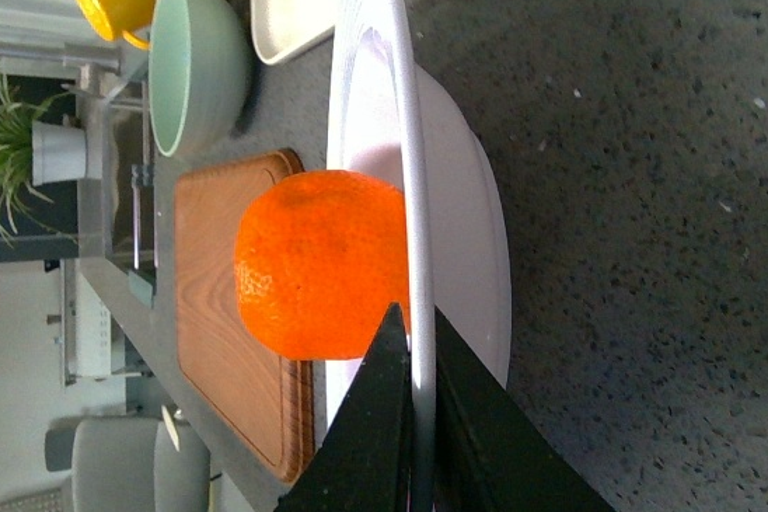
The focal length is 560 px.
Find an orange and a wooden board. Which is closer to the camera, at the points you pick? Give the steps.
Orange: at (320, 243), depth ≈ 15.9 cm
Wooden board: at (261, 390), depth ≈ 40.4 cm
Compare the depths: 15.9 < 40.4
Closer: orange
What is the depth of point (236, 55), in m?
0.394
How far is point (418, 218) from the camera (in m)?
0.081
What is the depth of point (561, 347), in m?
0.181
